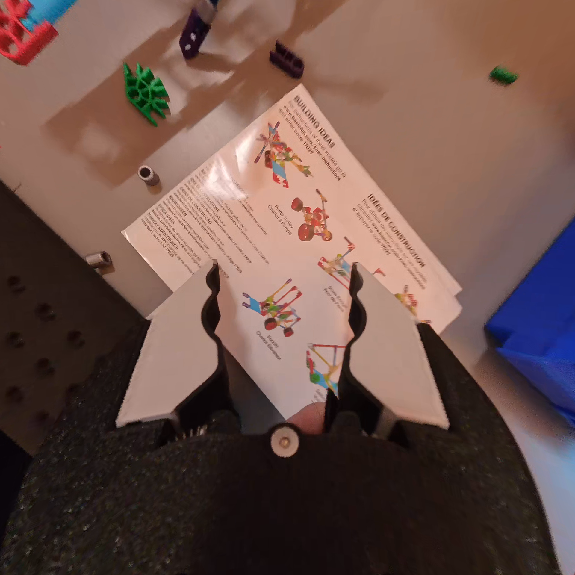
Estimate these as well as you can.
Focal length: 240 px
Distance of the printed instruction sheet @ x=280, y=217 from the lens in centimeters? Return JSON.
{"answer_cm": 15.5}
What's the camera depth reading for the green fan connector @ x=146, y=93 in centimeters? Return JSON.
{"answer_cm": 15.3}
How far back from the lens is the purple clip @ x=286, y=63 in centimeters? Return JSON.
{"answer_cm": 15.7}
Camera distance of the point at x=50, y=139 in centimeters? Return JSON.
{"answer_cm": 15.2}
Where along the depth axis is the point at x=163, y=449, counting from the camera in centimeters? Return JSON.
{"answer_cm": 5.0}
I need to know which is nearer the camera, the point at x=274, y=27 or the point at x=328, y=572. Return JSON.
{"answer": "point at x=328, y=572"}
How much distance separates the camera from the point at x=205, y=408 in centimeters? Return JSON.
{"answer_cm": 6.8}
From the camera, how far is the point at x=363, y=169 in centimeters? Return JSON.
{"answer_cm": 16.7}
